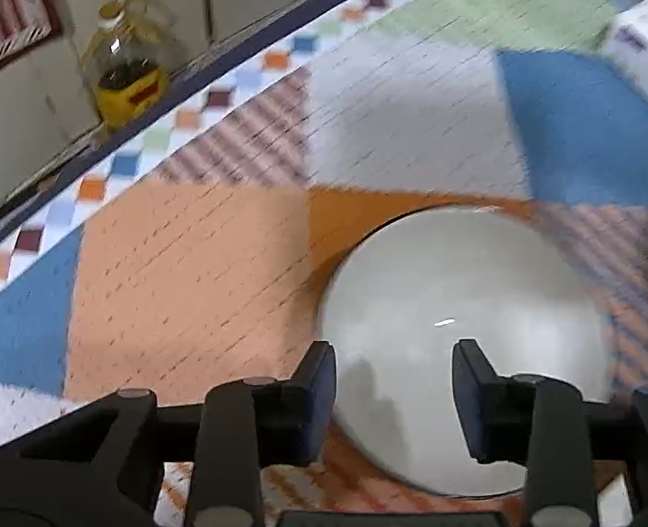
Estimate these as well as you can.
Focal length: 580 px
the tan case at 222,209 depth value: not in this picture
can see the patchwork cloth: yes
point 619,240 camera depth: 29.7 cm
